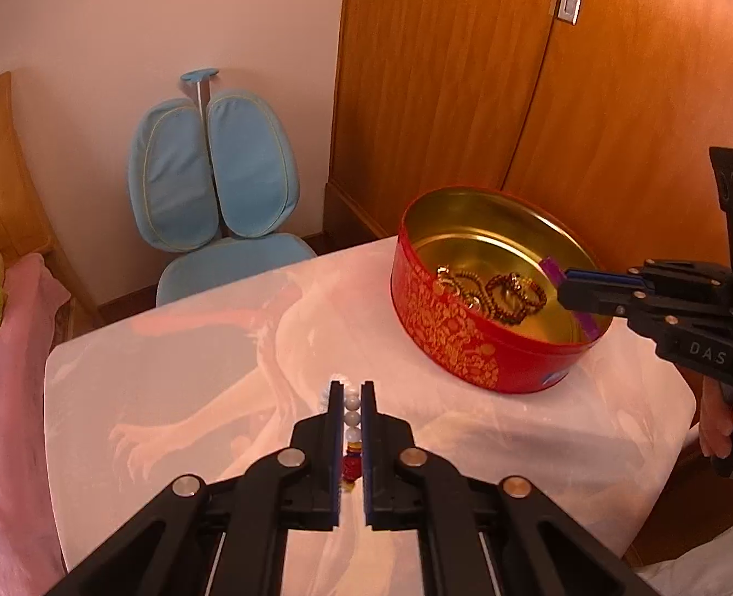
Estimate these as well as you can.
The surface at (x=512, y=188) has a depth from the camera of 64.6 centimetres.
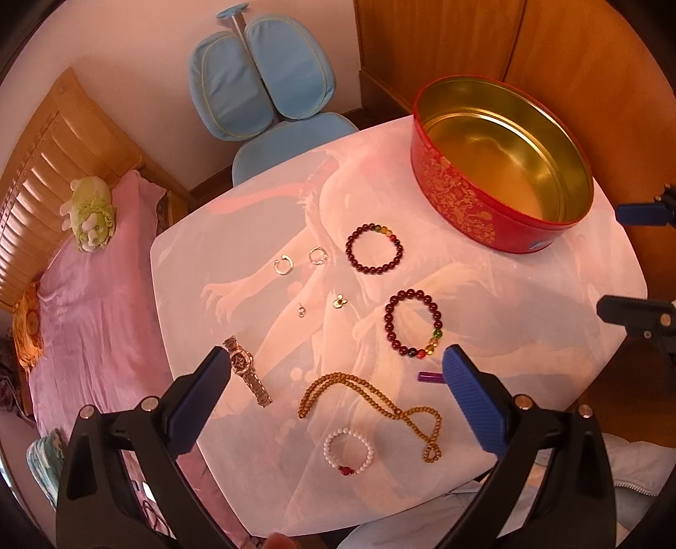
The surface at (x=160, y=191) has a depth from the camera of 85.4 centimetres.
